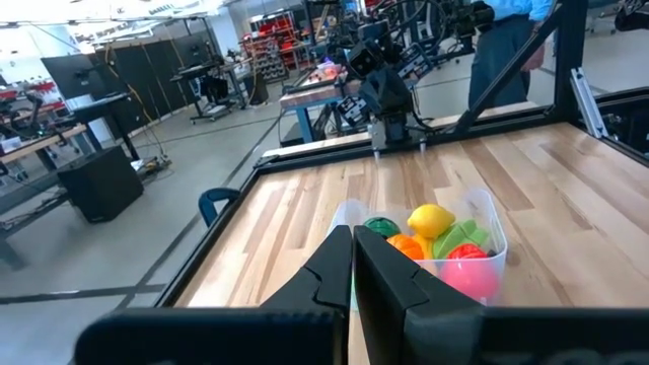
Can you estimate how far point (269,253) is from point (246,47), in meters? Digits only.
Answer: 5.20
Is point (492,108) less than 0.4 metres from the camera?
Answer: no
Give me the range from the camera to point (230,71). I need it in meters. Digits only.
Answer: 5.12
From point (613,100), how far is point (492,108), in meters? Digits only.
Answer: 0.23
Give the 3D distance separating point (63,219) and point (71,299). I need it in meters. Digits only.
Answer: 1.74
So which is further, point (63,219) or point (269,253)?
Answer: point (63,219)
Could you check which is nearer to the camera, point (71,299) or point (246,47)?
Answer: point (71,299)
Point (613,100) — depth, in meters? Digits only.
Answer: 0.68
